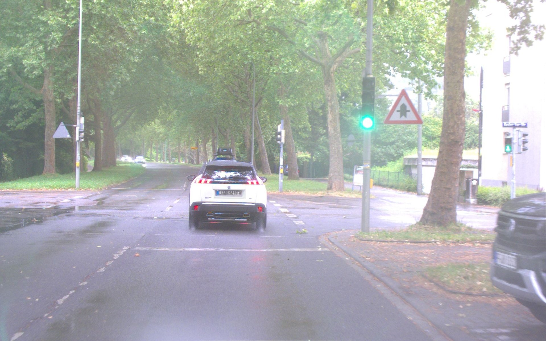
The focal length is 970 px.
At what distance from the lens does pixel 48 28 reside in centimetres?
4801

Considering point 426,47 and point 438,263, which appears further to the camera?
point 426,47

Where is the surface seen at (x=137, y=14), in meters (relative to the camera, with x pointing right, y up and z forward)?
(-7.29, 8.31, 53.30)

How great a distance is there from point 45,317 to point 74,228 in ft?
38.5

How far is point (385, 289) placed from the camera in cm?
1198

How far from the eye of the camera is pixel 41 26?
47.7m

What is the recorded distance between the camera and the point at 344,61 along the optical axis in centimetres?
4420

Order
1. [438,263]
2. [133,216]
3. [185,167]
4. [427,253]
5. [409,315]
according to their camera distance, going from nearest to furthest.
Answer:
[409,315], [438,263], [427,253], [185,167], [133,216]

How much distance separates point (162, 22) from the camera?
48.4m

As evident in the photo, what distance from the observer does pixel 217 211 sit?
69.0 ft

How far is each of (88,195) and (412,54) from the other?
14.3 metres

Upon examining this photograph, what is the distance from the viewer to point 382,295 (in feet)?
36.4

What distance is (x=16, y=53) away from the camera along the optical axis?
1828 inches

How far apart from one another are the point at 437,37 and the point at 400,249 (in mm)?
23158

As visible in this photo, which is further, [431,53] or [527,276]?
[431,53]

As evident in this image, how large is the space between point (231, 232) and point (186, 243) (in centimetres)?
336

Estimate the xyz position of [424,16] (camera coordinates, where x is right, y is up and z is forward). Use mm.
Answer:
(5973, 5816, 37807)

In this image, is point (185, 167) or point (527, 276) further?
point (185, 167)

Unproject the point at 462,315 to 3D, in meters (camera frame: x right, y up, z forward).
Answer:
(1.91, -1.47, 9.69)

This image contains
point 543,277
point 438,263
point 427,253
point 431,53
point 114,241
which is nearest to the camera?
point 543,277

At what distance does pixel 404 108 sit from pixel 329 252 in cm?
456

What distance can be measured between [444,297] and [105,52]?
3940cm

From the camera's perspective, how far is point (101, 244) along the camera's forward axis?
57.6ft
